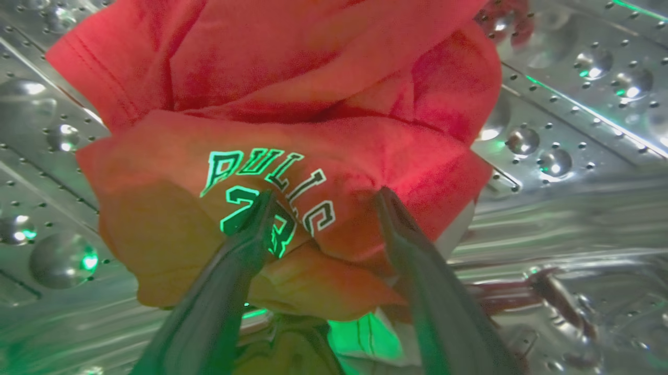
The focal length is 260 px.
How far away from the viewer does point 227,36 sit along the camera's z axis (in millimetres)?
137

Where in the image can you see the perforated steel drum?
[574, 104]

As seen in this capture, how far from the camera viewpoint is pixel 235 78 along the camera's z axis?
0.475ft

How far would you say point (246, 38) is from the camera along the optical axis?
0.457 feet

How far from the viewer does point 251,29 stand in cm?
13.9

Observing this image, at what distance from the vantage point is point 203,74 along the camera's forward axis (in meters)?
0.142

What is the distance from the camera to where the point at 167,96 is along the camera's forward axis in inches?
5.70

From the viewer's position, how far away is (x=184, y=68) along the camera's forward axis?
13.9cm
